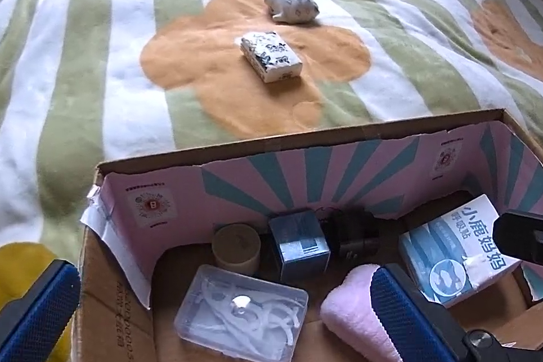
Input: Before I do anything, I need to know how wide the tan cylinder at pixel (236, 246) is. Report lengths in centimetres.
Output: About 3cm, judging by the image.
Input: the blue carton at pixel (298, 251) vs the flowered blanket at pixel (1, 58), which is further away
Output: That's the flowered blanket.
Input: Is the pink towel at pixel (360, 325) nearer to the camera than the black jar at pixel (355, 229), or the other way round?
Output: The pink towel is in front.
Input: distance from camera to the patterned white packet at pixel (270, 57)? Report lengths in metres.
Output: It's about 0.36m away.
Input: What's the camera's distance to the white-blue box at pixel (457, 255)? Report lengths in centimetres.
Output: About 21cm.
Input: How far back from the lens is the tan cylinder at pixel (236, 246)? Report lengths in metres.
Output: I'd estimate 0.24m.
